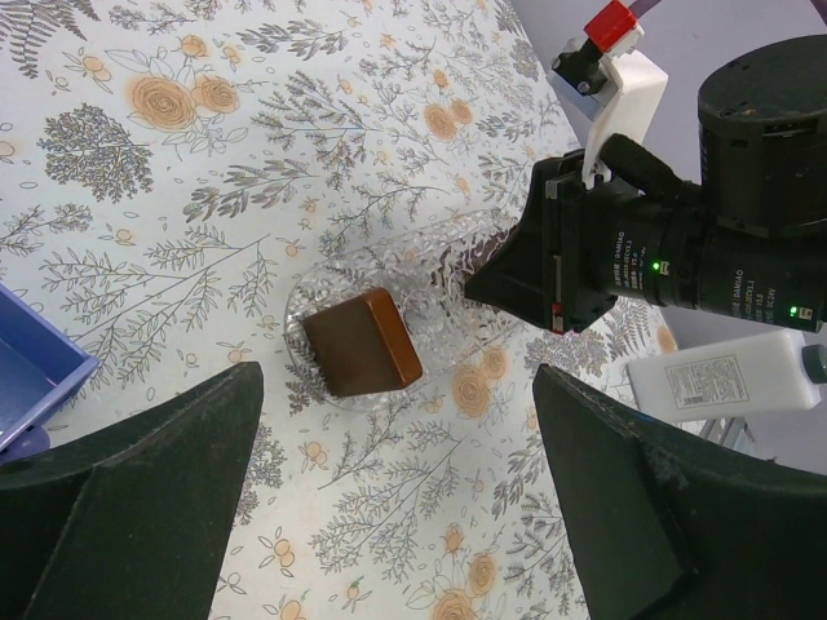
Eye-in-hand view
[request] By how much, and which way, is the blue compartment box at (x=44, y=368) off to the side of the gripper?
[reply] I'd say 0.178 m left.
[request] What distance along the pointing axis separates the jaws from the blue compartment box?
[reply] I'd say 0.057 m.
